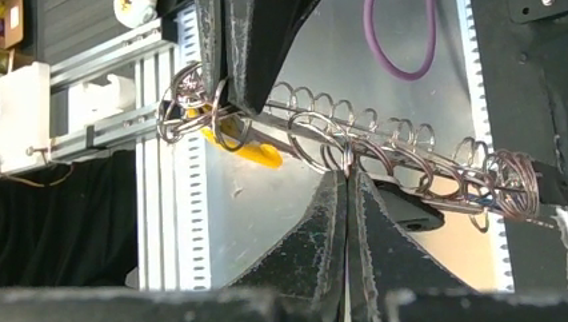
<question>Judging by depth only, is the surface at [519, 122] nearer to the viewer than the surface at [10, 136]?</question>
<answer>Yes.</answer>
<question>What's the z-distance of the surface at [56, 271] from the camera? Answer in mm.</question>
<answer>~972 millimeters.</answer>
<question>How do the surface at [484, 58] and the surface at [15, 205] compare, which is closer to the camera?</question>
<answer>The surface at [484, 58].</answer>
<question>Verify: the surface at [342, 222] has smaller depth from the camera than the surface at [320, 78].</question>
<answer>Yes.</answer>
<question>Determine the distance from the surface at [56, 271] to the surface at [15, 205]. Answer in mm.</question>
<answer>~126 millimeters.</answer>
